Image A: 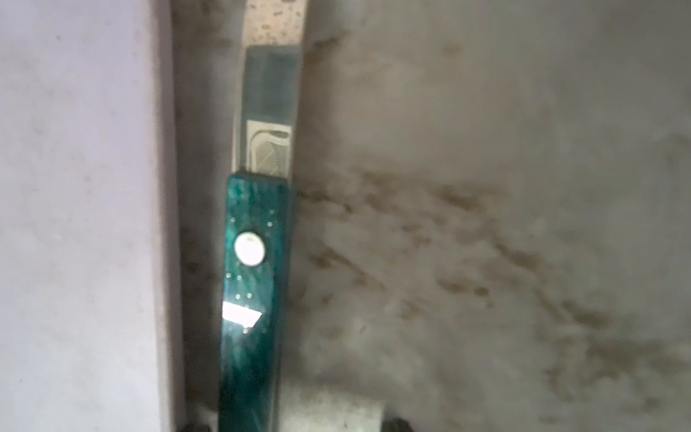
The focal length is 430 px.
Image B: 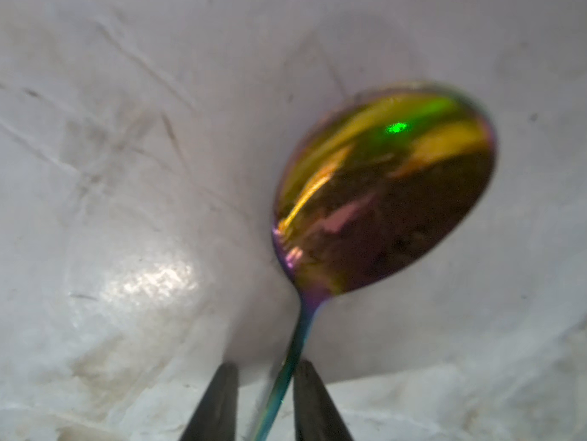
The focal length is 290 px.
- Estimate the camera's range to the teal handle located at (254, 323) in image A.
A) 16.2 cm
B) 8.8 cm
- B
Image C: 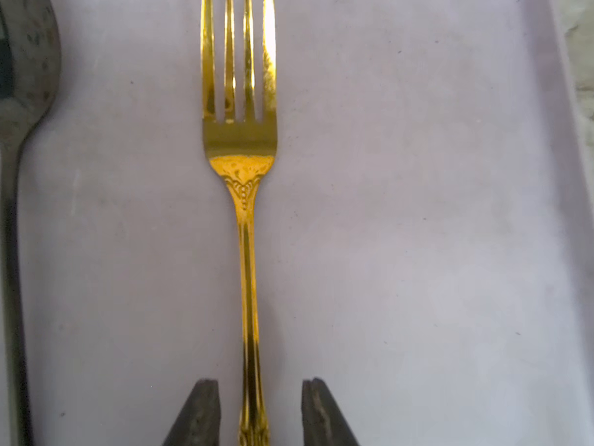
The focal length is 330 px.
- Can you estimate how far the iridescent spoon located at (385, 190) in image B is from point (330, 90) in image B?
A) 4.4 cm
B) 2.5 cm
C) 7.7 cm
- B
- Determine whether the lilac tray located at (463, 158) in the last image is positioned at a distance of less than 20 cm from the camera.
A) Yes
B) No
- A
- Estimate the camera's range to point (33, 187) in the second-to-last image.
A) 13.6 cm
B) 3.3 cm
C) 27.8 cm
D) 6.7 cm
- D
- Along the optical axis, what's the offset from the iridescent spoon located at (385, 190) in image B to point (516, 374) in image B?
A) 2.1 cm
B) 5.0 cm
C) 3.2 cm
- C
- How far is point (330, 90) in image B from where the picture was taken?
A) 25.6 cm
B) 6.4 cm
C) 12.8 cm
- B
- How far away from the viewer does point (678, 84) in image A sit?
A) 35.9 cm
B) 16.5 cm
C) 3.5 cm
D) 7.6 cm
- D
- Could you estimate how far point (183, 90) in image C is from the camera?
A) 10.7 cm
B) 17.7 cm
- A
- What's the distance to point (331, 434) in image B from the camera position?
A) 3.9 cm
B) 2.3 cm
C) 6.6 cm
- C
